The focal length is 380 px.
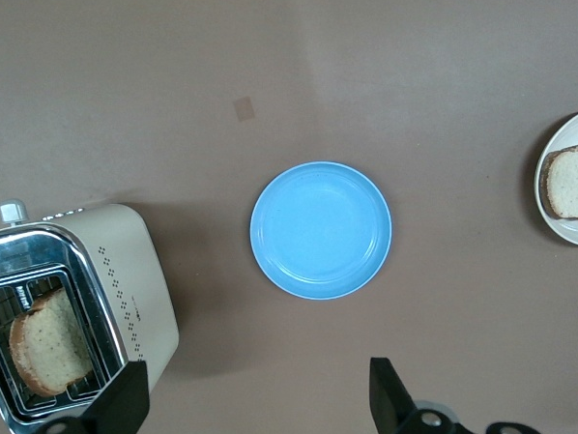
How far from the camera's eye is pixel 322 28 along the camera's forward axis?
19.89 inches

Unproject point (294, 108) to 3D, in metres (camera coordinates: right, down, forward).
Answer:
(0.007, -0.150, 0.522)

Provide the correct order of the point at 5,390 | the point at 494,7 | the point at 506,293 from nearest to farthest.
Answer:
the point at 5,390 < the point at 494,7 < the point at 506,293

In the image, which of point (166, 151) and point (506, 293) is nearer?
point (166, 151)

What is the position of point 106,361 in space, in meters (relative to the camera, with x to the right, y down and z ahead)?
(-0.193, 0.153, 0.390)

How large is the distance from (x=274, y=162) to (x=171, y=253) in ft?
0.67

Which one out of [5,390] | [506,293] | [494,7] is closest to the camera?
[5,390]

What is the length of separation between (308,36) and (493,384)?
599mm

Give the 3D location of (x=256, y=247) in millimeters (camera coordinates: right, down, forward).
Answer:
(-46, 44, 535)

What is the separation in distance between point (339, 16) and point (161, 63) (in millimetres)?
248

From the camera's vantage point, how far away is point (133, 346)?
0.42 meters

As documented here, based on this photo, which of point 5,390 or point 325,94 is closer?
point 5,390

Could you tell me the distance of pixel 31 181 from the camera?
538 millimetres

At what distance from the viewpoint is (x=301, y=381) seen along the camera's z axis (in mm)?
591

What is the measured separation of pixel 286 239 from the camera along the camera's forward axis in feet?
1.79

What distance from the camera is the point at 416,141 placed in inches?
20.87

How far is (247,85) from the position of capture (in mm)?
517

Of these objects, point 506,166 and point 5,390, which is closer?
point 5,390

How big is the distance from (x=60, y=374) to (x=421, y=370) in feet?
1.64

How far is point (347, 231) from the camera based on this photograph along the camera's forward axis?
1.784 ft

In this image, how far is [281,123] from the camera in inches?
20.68

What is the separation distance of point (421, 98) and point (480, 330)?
0.36 m

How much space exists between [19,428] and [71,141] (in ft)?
1.19
